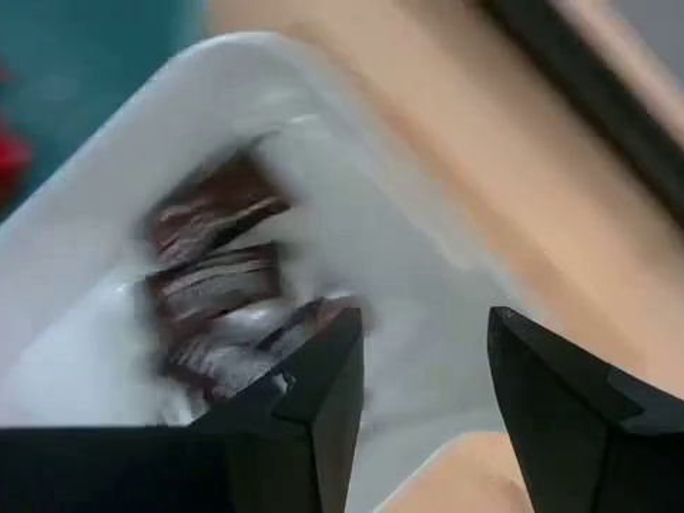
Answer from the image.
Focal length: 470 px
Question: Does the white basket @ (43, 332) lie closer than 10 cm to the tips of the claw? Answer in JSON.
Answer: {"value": false}

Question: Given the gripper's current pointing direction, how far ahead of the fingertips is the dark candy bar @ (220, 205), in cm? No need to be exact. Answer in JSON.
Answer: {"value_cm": 7}

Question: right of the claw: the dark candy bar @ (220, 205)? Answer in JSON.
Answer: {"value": false}

